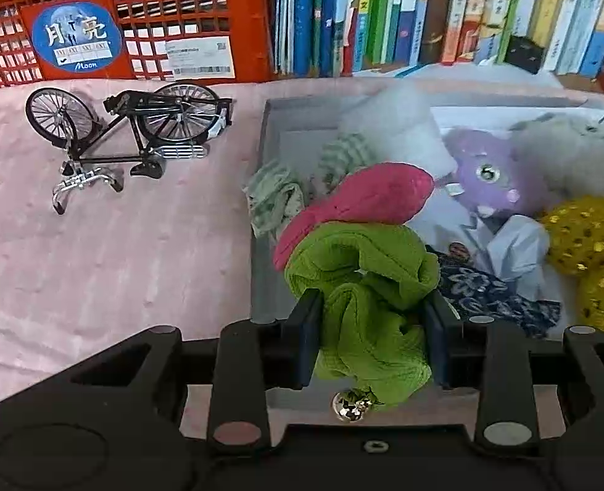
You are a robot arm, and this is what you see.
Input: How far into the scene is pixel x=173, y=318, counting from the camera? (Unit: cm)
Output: 27
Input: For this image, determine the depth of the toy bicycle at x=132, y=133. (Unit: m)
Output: 0.36
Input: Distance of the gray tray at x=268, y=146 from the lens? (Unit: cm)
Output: 32
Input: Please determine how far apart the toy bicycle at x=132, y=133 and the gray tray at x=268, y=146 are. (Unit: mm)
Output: 126
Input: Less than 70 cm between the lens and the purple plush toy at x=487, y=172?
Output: Yes
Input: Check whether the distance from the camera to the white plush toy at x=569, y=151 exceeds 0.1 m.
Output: Yes
